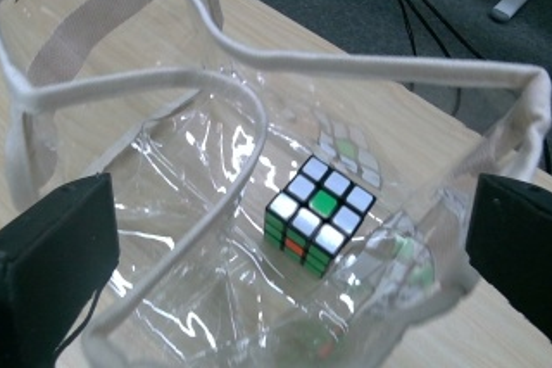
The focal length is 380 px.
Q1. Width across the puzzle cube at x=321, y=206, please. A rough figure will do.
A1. Approximately 0.06 metres.

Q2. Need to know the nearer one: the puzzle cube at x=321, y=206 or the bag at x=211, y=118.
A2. The puzzle cube is nearer the lens.

